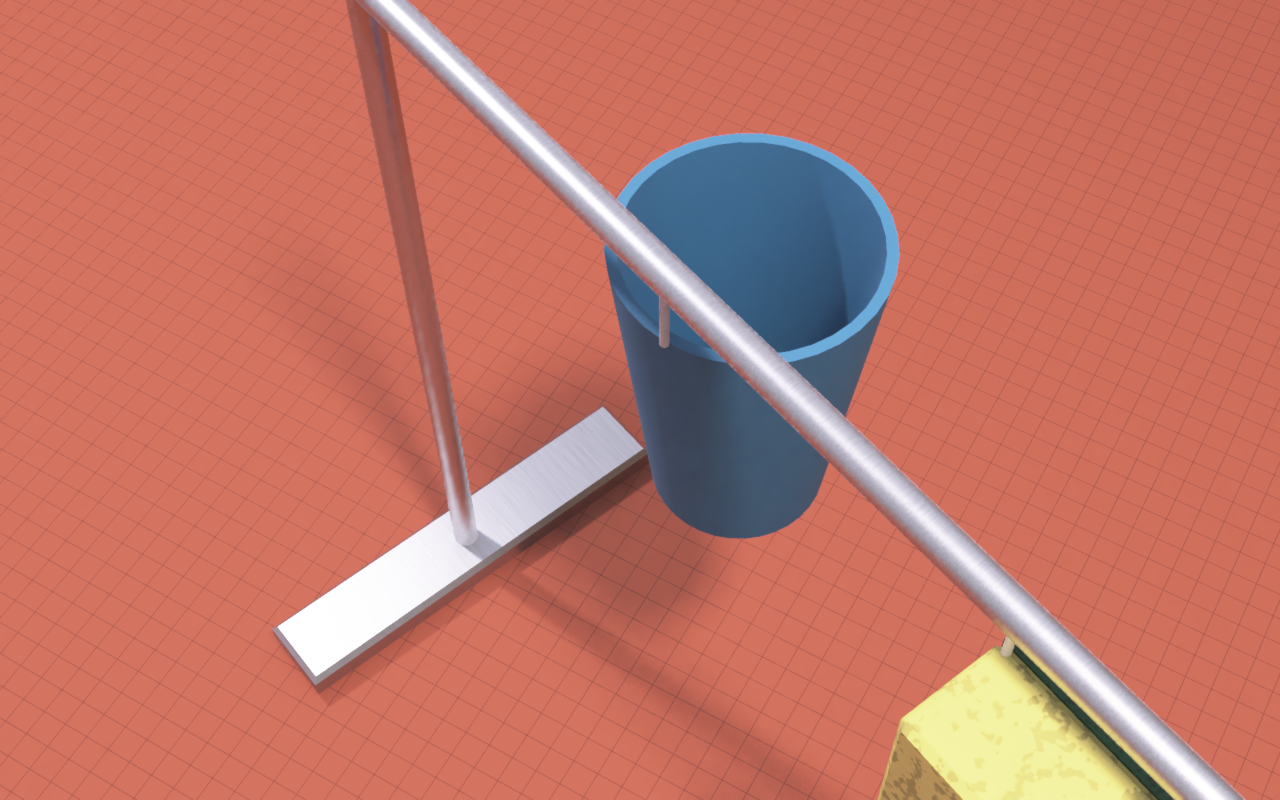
[request] The spot at <449, 537> or the cup located at <786, 282>: which one is nearer the camera? Use a full sentence.
[reply] Of the spot at <449, 537> and the cup located at <786, 282>, the lower depth value goes to the cup located at <786, 282>.
[request] Distance of the cup located at <786, 282> relative to the spot at <614, 485>? A rough figure will do. Use a full sentence.
[reply] The straight-line distance between the spot at <614, 485> and the cup located at <786, 282> is 9 inches.
[request] camera distance: the spot at <873, 768> less than the spot at <926, 705>? (Y/N)
[reply] N
[request] Judging from the image, how far is the spot at <1115, 737> from the spot at <873, 768>? A rough figure will do. Use a full sentence.
[reply] As the crow flies, the spot at <1115, 737> to the spot at <873, 768> is 13 inches.
[request] Judging by depth only, is the spot at <1115, 737> nearer to the viewer than the spot at <725, 719>? (Y/N)
[reply] Y
[request] Tell me the distance between the camera and the spot at <107, 363>. A rough figure will do. Use a full sentence.
[reply] Measured from the camera, the spot at <107, 363> is 30 inches away.
[request] camera to the spot at <614, 485> distance pls
A rough figure will do. Use a full sentence.
[reply] Looking through the camera, the spot at <614, 485> is about 28 inches away.
[request] Between the spot at <449, 537> and the spot at <725, 719>, how far is it? A rough figure will do. Use a full sentence.
[reply] The actual distance between the spot at <725, 719> and the spot at <449, 537> is close to 5 inches.
